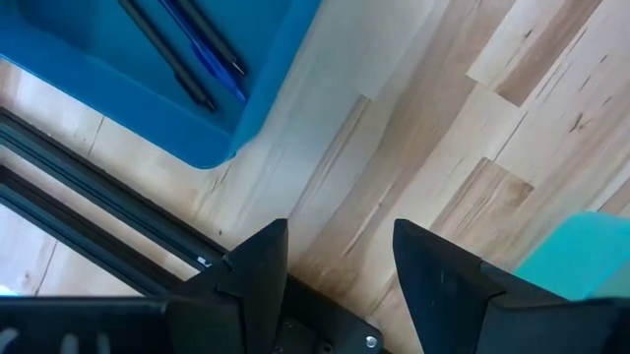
camera view, up or down, to get the fingers pointed at the blue bin at (75, 40)
Answer:
Up
The black pen at (184, 77) sits on which side of the fingers, left or right?
Answer:
Left
In the left-right direction, how far is the blue bin at (75, 40) from the fingers? No need to be exact. Spell it out.
Answer:
Left eight inches
how far is the blue bin at (75, 40) in front of gripper along the direction its pointing
No need to be exact. Spell it out.
Answer:
Seven inches
How far is the black pen at (184, 77) from the tool's pointing line, up or down, in the wrist camera image? No need to be exact. Spell it out.
Answer:
Up two inches
